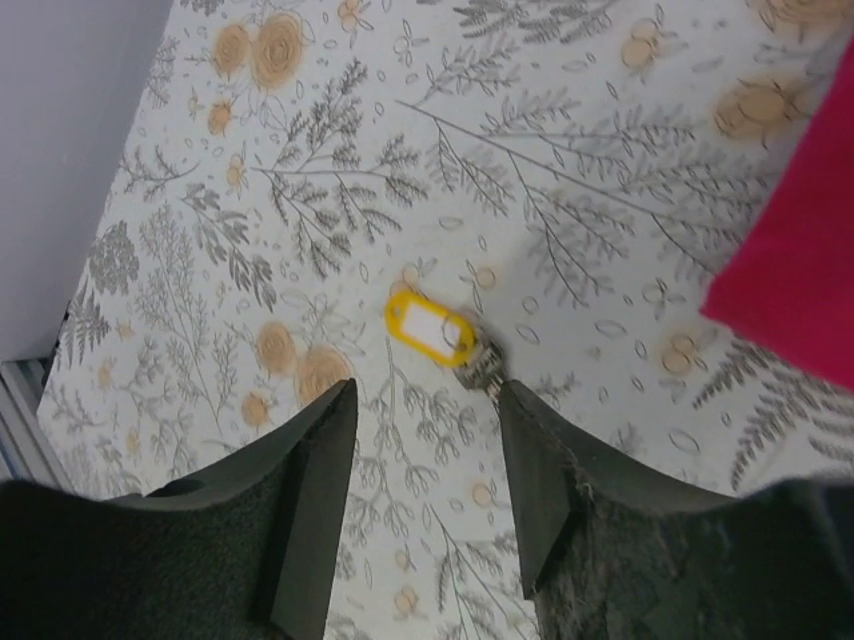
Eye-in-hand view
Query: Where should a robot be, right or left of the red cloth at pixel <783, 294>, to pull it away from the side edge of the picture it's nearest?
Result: Left
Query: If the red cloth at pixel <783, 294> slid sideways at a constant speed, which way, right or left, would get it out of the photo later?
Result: Left
